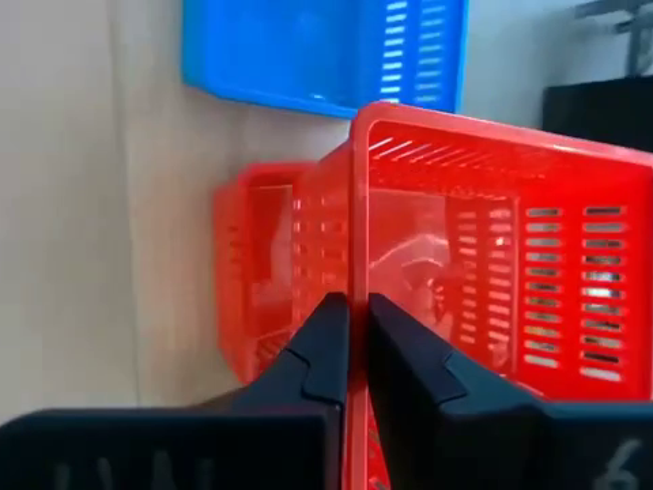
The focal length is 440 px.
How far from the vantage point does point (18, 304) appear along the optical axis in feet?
0.953

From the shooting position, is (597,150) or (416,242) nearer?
(597,150)

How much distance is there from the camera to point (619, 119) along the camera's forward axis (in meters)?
2.087

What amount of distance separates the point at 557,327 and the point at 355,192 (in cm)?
13.7

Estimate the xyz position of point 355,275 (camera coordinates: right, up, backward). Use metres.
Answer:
(0.007, -0.007, -0.101)

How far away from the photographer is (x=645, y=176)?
16.3 centimetres

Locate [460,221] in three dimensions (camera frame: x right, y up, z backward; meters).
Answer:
(0.065, 0.012, -0.214)

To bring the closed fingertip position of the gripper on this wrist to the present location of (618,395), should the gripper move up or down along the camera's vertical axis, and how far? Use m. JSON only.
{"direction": "down", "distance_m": 0.040}

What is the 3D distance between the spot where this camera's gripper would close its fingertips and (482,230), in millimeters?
122

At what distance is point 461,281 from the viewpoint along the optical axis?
211mm

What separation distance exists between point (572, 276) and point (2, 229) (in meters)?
0.329

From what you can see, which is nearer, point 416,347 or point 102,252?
point 416,347

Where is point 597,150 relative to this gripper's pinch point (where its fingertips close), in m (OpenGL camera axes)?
(0.079, 0.050, -0.035)

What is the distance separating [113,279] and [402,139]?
27.6cm

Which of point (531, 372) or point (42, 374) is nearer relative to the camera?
point (531, 372)

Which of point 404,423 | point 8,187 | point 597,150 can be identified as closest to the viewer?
point 404,423

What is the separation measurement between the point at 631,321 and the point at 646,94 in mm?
2393

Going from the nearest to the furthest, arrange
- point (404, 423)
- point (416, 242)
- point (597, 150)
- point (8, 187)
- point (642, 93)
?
point (404, 423) < point (597, 150) < point (416, 242) < point (8, 187) < point (642, 93)

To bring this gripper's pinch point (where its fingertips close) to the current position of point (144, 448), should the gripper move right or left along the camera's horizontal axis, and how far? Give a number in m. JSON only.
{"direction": "left", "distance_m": 0.024}

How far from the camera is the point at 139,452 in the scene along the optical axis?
34 mm

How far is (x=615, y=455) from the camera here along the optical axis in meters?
0.036

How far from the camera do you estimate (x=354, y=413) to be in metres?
0.096

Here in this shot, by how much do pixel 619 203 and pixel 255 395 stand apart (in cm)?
17.2

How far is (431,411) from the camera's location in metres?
0.062

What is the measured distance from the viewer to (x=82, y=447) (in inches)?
1.33

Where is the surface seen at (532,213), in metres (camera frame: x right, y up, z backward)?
(0.094, 0.015, -0.201)

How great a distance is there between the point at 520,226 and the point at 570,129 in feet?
7.865
